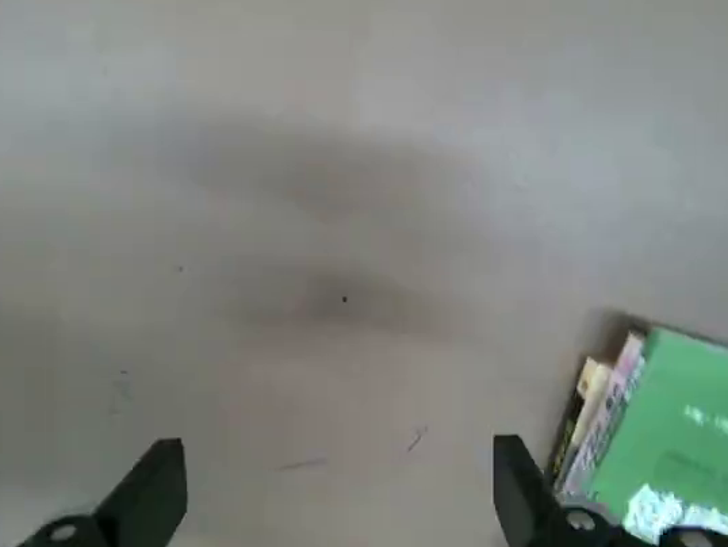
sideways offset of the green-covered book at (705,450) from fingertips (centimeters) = right: 17.5
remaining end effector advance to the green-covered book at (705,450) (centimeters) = 9.9
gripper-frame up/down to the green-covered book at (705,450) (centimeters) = down: 5.5
